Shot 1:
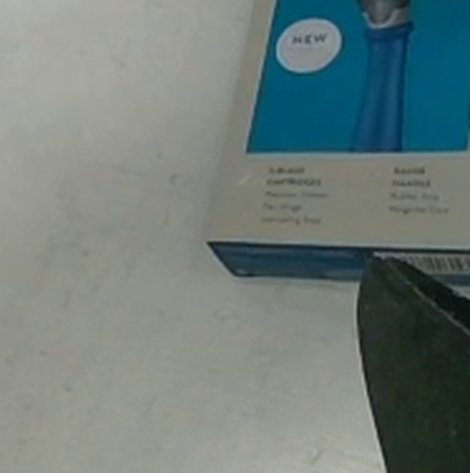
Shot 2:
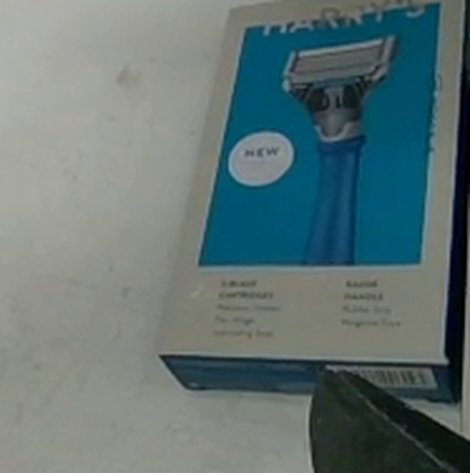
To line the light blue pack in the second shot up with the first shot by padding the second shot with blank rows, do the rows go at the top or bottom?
Bottom.

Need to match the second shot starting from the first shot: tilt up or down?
Up.

